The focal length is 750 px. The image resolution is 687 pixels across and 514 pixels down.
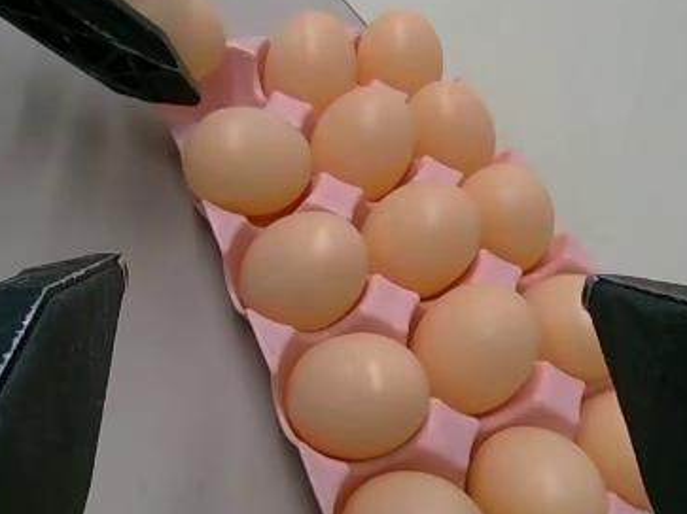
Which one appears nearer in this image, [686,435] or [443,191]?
[686,435]

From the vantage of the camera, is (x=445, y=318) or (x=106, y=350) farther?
(x=445, y=318)

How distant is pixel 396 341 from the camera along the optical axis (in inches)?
9.24

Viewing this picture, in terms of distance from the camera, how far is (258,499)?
0.796ft

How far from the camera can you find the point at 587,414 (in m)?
0.244

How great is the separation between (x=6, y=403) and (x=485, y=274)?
0.210 meters

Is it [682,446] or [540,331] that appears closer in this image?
[682,446]

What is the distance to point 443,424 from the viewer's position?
222mm

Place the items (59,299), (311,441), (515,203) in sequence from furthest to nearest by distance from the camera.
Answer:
1. (515,203)
2. (311,441)
3. (59,299)

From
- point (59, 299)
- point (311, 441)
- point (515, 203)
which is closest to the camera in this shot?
point (59, 299)

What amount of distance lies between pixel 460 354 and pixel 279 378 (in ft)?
0.183

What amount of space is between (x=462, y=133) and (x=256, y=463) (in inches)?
5.72

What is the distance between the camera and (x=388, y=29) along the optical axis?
0.319m

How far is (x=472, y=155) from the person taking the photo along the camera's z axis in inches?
11.46

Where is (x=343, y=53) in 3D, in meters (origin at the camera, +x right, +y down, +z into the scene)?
(0.000, -0.084, 0.306)

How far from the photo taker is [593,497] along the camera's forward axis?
21.7cm

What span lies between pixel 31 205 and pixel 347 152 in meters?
0.120

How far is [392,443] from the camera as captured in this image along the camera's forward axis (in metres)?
0.211

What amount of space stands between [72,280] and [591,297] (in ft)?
0.227

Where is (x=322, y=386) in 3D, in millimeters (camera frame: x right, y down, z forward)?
(-6, 36, 209)

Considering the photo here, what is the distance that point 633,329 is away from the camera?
94 mm

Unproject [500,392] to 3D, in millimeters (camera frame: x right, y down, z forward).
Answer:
(48, 42, 233)

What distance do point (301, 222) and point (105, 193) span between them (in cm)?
9.8
